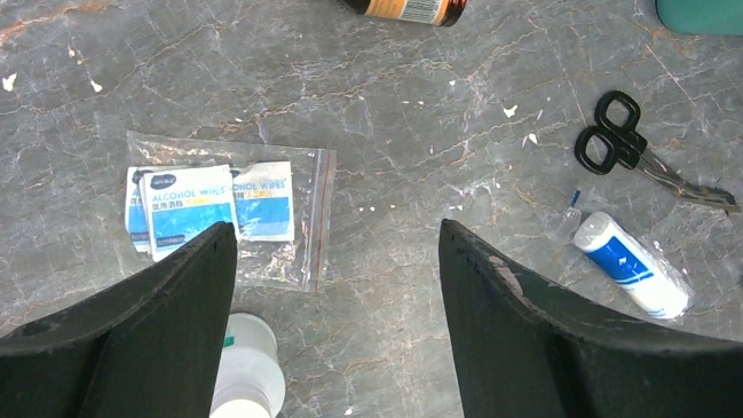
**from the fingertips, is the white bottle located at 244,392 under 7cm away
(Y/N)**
N

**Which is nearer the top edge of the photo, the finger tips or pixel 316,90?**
pixel 316,90

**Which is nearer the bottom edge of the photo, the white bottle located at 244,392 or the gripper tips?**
the white bottle located at 244,392

